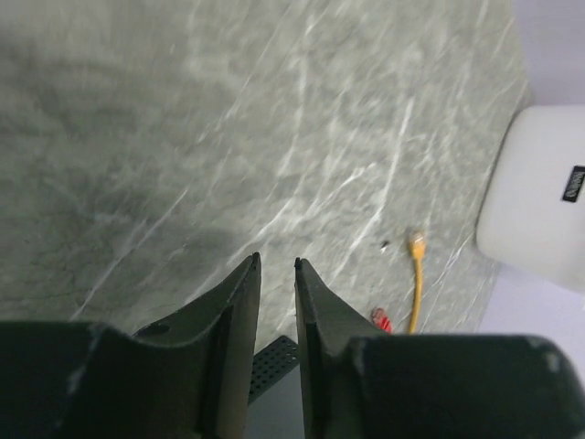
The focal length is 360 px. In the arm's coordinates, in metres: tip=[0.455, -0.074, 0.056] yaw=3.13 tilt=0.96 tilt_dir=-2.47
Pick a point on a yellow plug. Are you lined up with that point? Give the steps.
Yellow plug: at (417, 244)
Going straight down, the gripper lands at: (215, 237)
Offset right in the picture ≈ 0.215 m
Offset up in the picture ≈ -0.066 m
Picture right, in the arm's axes = (cos(yaw), sin(yaw)) = (cos(3.13), sin(3.13)) = (-1.000, 0.012)
Picture up, in the arm's axes = (-sin(yaw), cos(yaw)) = (-0.012, -1.000)
Move = offset right * picture right + offset up * picture up = 0.215 * (-1.000, 0.012) + (-0.066) * (-0.012, -1.000) = (-0.214, 0.069) m
New position = tip + move = (0.455, -0.074) + (-0.214, 0.069) = (0.241, -0.005) m
Distance to move = sqrt((-0.214)^2 + 0.069^2) = 0.225 m
Lined up (within 0.02 m)? 0.225 >= 0.02, so no
